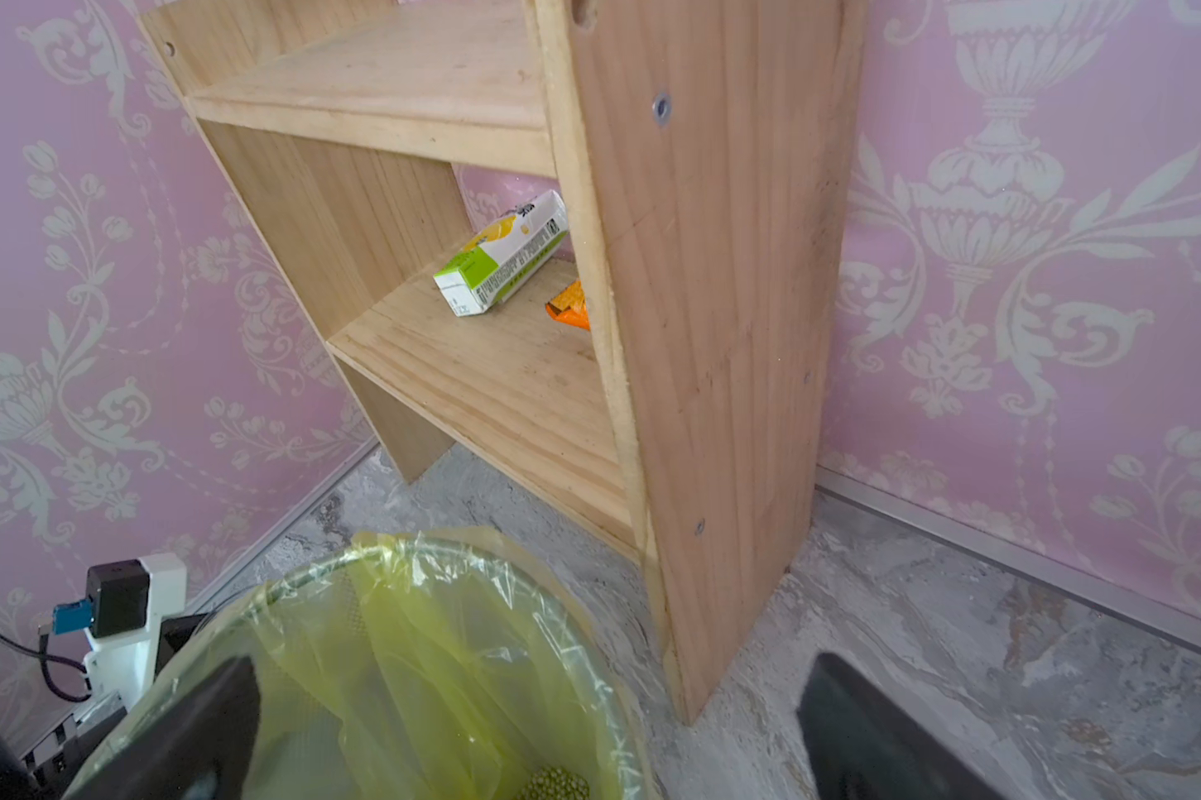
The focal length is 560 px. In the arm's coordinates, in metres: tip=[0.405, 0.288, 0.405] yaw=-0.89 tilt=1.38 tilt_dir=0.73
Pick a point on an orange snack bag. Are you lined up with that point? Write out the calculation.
Orange snack bag: pixel (568, 309)
Where the gripper would land, going straight down: below the image
Error right in the image: about -0.001 m
Error up in the image: about 0.323 m
Image right, in the arm's axes = (cos(yaw), sin(yaw)) = (cos(-0.89), sin(-0.89)) = (0.629, -0.777)
Image up, in the arm's axes = (-sin(yaw), cos(yaw)) = (0.777, 0.629)
Move = error right * image right + error up * image up = -0.001 * (0.629, -0.777) + 0.323 * (0.777, 0.629) = (0.250, 0.204) m
Target = tip + move = (0.405, 0.288) + (0.250, 0.204) = (0.655, 0.492) m
Distance to move = sqrt(0.250^2 + 0.204^2) = 0.323 m
Lined up (within 0.02 m)? 0.323 >= 0.02, so no
